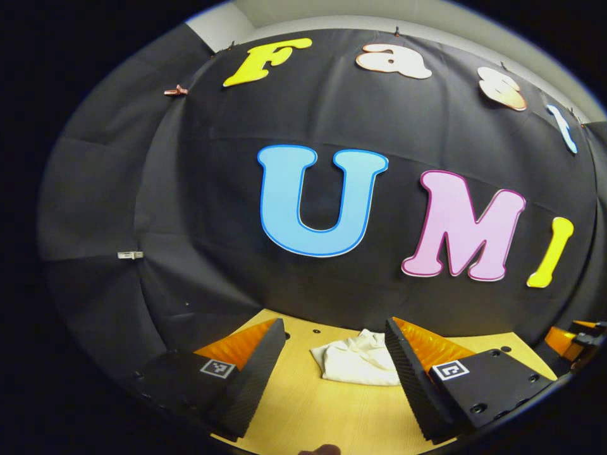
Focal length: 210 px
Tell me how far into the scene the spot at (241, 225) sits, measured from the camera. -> approx. 58.8 cm
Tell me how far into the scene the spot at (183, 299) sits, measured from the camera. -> approx. 63.7 cm
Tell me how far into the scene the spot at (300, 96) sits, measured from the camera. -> approx. 46.7 cm
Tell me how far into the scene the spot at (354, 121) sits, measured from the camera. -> approx. 43.9 cm
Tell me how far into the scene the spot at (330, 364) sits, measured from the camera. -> approx. 43.2 cm
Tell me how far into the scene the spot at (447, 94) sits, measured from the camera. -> approx. 33.4 cm
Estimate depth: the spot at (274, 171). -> approx. 51.6 cm
